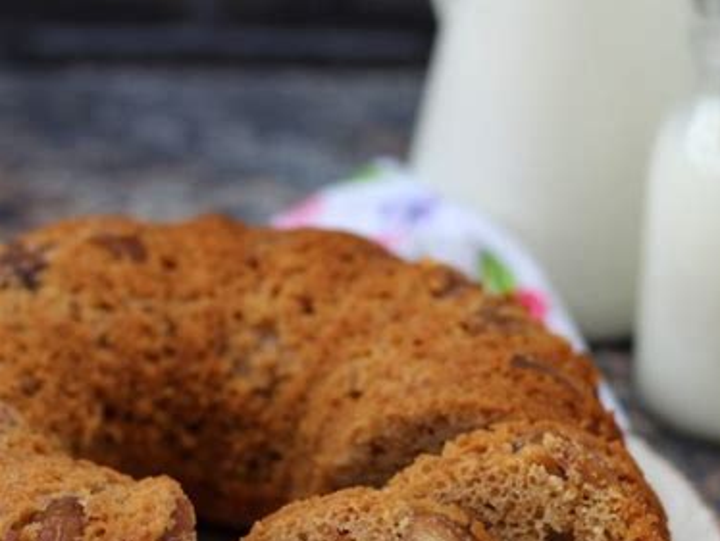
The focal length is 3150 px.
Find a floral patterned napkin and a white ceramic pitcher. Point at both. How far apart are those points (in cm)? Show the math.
Floral patterned napkin: at (439, 239), depth ≈ 104.7 cm
White ceramic pitcher: at (551, 10), depth ≈ 104.9 cm
Difference across the image ≈ 8.5 cm
Depth difference = 104.9 − 104.7 = 0.2 cm
Distance = √(difference across the image² + depth difference²) = √(8.5² + 0.2²) = 8.5 cm
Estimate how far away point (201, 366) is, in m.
0.915
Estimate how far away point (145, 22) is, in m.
1.363
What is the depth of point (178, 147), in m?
1.250
